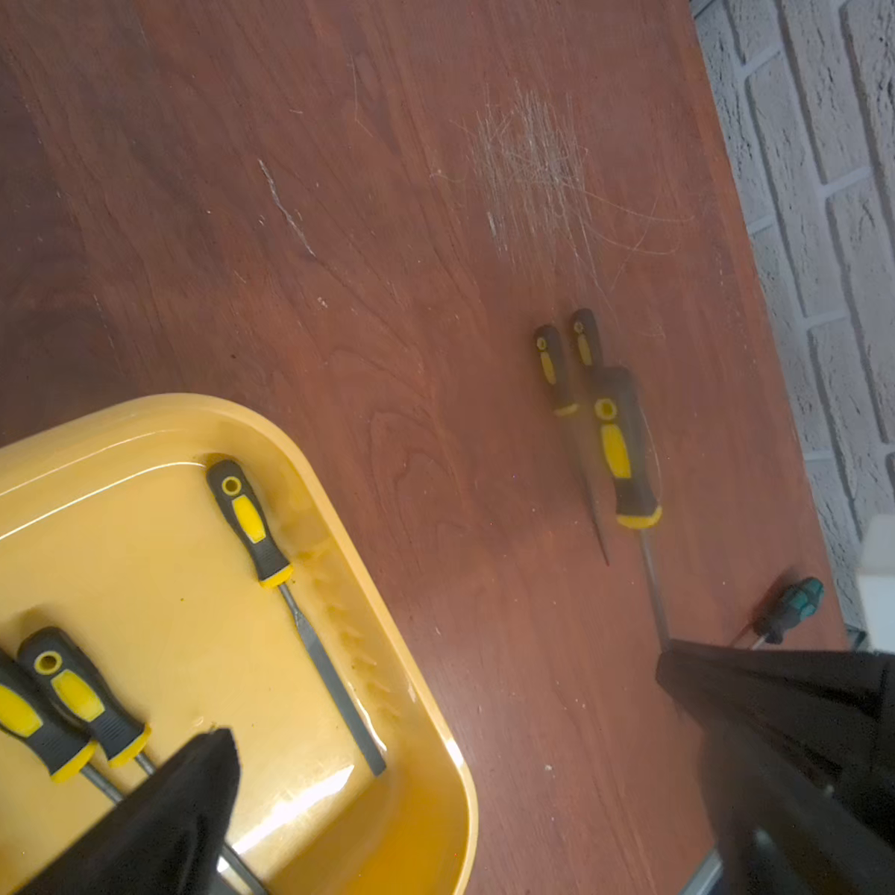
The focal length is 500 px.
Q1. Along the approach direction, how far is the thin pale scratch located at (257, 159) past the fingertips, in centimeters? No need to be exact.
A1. About 26 cm

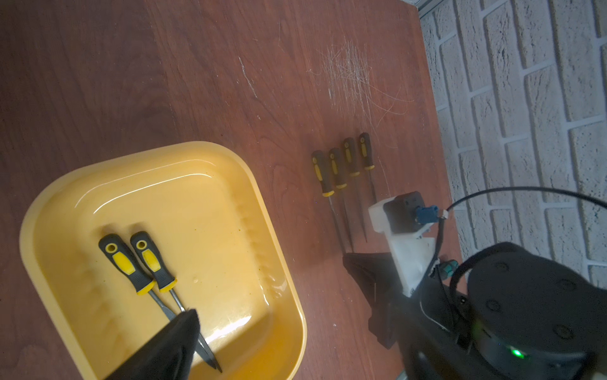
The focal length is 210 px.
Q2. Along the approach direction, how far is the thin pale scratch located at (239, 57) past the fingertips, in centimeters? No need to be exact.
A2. About 27 cm

